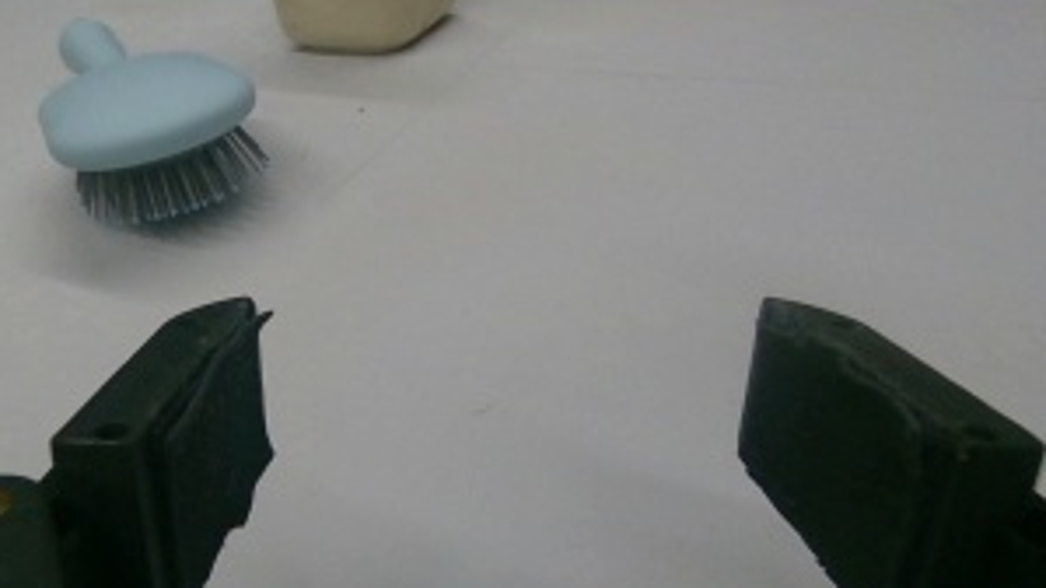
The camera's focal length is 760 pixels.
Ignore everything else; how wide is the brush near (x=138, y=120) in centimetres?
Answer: 7.4
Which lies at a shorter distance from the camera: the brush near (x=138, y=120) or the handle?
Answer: brush
